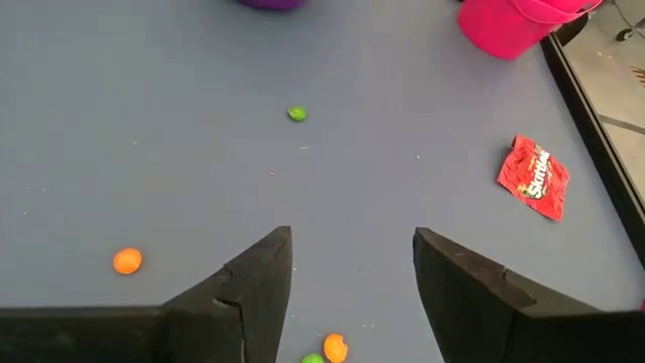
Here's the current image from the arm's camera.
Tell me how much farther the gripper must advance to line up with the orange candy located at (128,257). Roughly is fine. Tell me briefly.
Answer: Still 6cm.
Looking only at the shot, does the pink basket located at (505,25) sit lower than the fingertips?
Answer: No.
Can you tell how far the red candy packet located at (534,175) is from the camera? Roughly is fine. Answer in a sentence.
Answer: The red candy packet located at (534,175) sits about 33cm away.
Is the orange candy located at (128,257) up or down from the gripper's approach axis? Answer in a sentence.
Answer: In the tool frame, pointing straight at the orange candy located at (128,257) requires the gripper to move down.
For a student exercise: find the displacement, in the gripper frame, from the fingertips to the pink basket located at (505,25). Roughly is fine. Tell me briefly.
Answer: Should be 22cm to the right, 10cm up and 36cm forward.
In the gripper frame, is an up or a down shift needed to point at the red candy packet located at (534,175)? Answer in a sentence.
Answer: In the tool frame, the vertical direction toward the red candy packet located at (534,175) is down.
